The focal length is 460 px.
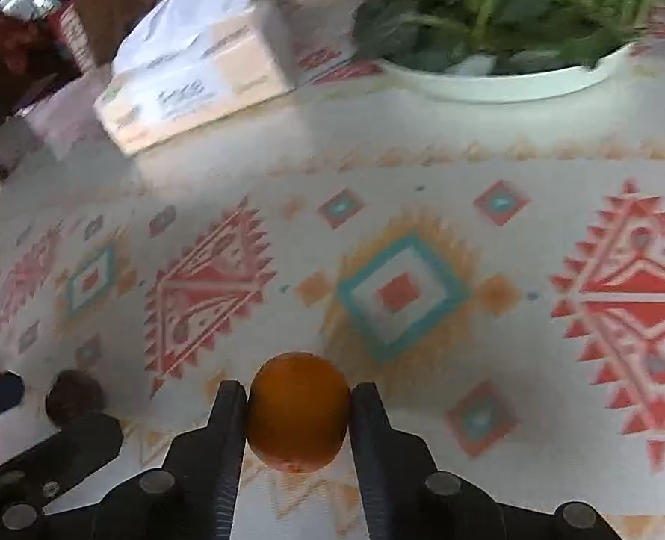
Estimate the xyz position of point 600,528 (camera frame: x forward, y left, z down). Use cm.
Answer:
(6.0, -4.7, 4.3)

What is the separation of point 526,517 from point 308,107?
25.7cm

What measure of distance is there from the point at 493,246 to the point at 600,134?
8.3 cm

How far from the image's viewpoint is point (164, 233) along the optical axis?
9.61 inches

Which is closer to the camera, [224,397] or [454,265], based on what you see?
[224,397]

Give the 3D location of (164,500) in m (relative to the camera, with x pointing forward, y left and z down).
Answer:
(0.068, 0.028, 0.040)

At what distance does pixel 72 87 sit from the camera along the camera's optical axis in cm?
64.6

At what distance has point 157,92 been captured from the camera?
0.927 feet

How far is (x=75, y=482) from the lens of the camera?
0.386 feet

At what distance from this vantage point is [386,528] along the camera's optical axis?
2.72 inches

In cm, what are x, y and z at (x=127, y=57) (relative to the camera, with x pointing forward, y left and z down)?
(29.8, 15.3, -16.4)

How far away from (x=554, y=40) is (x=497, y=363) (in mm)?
145

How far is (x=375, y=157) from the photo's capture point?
0.22m

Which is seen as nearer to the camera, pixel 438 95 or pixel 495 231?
pixel 495 231

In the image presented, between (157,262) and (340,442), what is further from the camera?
(157,262)

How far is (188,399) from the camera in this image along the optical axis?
0.548 feet

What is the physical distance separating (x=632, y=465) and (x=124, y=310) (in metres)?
0.23

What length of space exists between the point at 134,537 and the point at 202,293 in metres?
0.15

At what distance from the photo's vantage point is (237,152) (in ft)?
0.88

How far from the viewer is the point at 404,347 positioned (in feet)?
0.49

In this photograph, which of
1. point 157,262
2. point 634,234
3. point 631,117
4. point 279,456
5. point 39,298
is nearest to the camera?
point 279,456

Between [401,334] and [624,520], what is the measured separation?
95 millimetres

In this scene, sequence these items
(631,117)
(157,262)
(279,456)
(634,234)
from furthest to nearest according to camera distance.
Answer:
(157,262) → (631,117) → (634,234) → (279,456)
